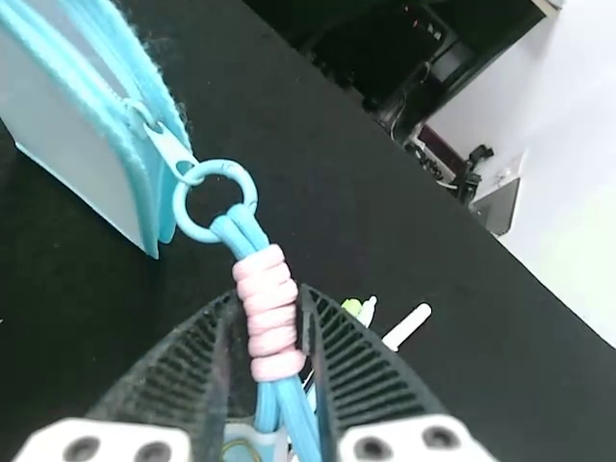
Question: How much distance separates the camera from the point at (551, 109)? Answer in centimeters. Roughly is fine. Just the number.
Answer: 164

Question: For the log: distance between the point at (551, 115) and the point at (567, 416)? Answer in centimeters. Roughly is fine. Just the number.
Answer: 149

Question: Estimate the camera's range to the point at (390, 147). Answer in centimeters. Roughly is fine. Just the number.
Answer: 49

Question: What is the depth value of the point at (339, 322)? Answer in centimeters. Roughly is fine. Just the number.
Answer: 12

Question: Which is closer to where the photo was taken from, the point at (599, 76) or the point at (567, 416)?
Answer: point at (567, 416)

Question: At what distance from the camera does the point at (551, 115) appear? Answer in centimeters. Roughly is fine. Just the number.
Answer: 164

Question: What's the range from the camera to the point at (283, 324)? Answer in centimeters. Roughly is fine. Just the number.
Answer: 13

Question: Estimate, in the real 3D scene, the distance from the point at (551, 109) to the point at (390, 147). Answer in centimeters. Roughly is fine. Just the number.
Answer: 146

